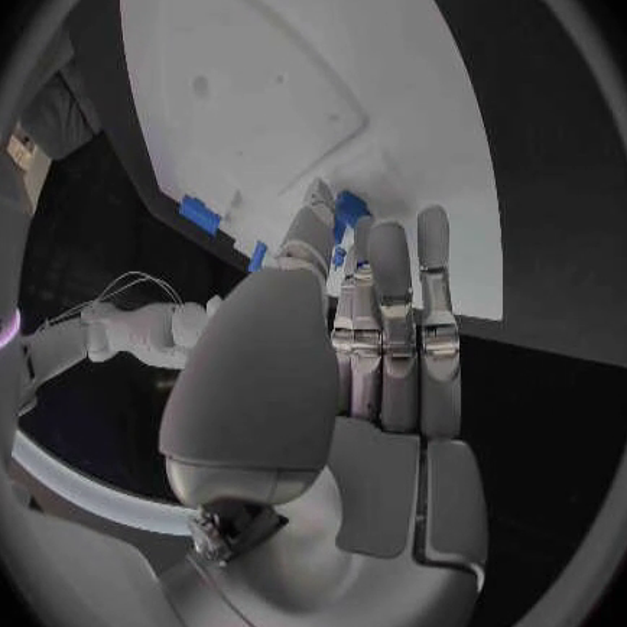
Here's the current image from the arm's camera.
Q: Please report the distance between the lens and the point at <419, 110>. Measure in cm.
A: 6.3
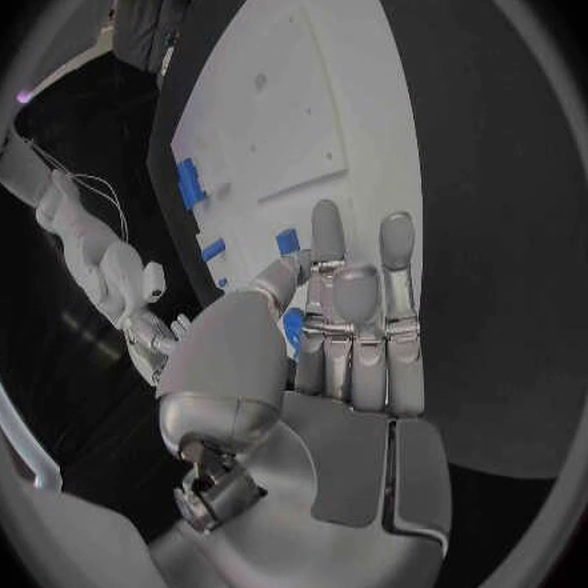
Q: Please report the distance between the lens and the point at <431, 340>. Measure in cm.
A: 13.8
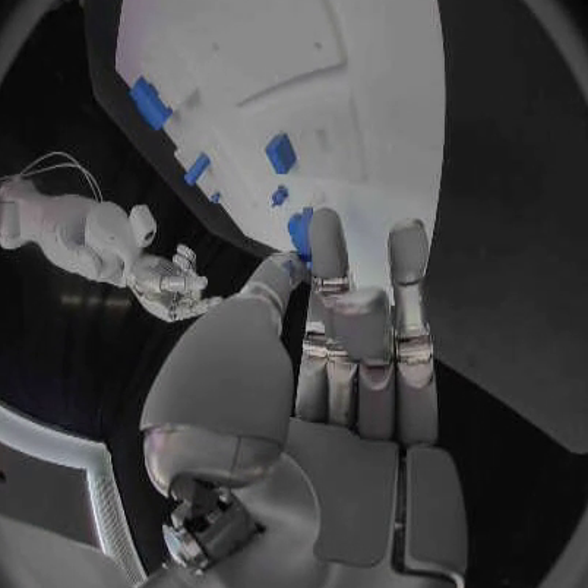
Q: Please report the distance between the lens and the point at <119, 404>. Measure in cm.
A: 85.3
